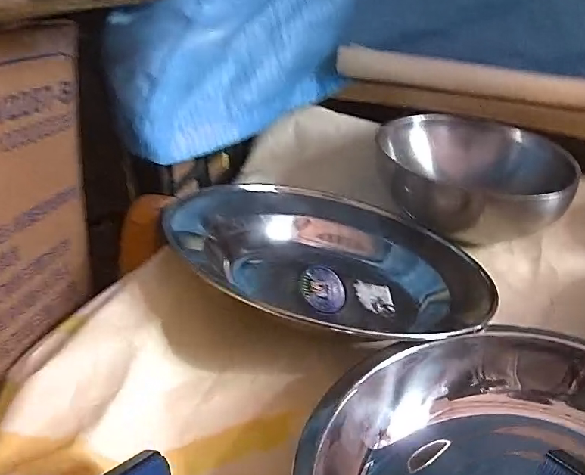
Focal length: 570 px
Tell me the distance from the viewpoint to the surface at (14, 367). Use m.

0.193 m

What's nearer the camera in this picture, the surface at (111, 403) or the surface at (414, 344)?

the surface at (111, 403)

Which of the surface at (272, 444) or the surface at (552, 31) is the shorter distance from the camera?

the surface at (272, 444)

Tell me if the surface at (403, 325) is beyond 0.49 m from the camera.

no

